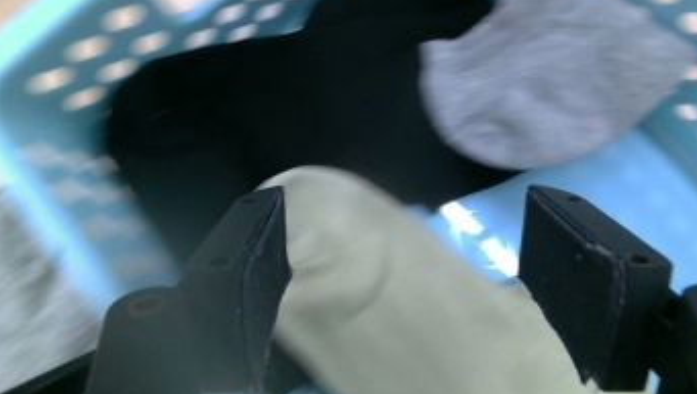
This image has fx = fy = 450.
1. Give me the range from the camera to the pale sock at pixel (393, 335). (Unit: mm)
In camera coordinates, the pale sock at pixel (393, 335) has a depth of 185 mm.
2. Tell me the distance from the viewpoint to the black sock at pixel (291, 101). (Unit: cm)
The distance from the camera to the black sock at pixel (291, 101) is 19.6 cm.
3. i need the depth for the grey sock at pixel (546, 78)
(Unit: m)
The distance from the camera to the grey sock at pixel (546, 78) is 0.155 m.
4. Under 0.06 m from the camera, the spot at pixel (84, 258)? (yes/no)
No.
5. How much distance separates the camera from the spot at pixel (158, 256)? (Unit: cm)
The spot at pixel (158, 256) lies at roughly 15.4 cm from the camera.
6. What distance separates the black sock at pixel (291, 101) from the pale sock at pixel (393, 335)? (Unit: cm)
In the real scene, the black sock at pixel (291, 101) and the pale sock at pixel (393, 335) are separated by 11.0 cm, point to point.
